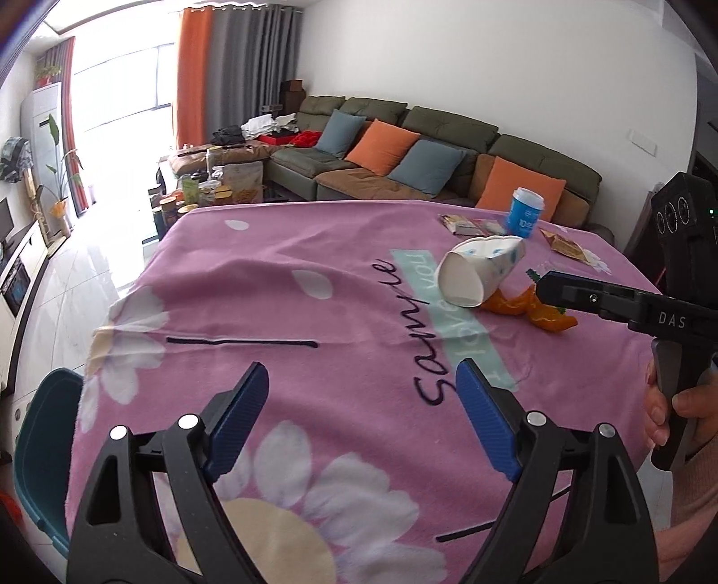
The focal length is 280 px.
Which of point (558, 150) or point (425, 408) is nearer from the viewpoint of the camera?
point (425, 408)

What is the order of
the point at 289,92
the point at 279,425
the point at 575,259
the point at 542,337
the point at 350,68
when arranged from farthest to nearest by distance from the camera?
1. the point at 289,92
2. the point at 350,68
3. the point at 575,259
4. the point at 542,337
5. the point at 279,425

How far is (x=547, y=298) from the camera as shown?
14.1cm

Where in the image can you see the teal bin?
(40, 454)

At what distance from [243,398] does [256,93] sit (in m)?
3.813

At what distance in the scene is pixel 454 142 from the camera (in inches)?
59.31

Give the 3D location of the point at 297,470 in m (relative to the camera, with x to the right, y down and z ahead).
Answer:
(-0.035, 0.096, 0.121)

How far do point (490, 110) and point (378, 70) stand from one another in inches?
45.99

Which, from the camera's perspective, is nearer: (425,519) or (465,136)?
(425,519)

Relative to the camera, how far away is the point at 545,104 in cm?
111.6

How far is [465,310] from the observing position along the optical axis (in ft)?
0.789

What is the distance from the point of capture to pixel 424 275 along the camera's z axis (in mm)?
277

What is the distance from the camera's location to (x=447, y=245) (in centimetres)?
33.5

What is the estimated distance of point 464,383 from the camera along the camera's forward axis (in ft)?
0.339

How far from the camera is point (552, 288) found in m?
0.137

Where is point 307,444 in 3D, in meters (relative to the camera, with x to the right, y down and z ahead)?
(-0.030, 0.085, 0.134)

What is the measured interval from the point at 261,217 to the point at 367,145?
1.699 meters

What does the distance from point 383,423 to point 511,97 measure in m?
1.945
